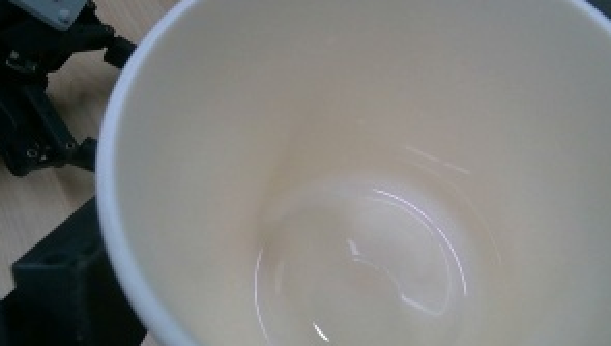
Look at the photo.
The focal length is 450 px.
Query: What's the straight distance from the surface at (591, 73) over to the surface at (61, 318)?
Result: Approximately 97 millimetres.
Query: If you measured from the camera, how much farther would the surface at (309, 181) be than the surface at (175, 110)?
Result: Approximately 57 millimetres.
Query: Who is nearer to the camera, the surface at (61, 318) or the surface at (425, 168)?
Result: The surface at (61, 318).
